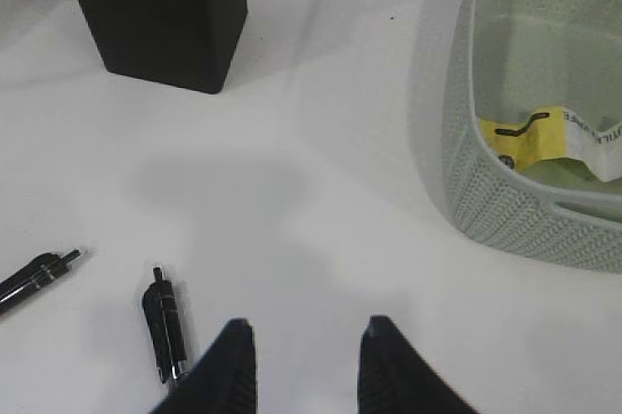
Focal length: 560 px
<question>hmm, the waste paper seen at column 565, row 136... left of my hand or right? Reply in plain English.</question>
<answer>In this image, the waste paper seen at column 565, row 136 sits on the gripper's right.</answer>
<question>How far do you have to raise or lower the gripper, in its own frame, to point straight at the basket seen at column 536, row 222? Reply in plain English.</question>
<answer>In the end effector's frame, the vertical correction needed to align with the basket seen at column 536, row 222 is 0.032 m down.</answer>
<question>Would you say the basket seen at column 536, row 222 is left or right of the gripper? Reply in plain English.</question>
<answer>The basket seen at column 536, row 222 lies to the gripper's right.</answer>
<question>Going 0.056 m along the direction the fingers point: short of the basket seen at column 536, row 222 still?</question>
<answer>yes</answer>
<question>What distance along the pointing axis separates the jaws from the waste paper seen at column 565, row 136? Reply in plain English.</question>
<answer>In the gripper's forward direction, the gap from the tips to the waste paper seen at column 565, row 136 measures 0.195 m.</answer>
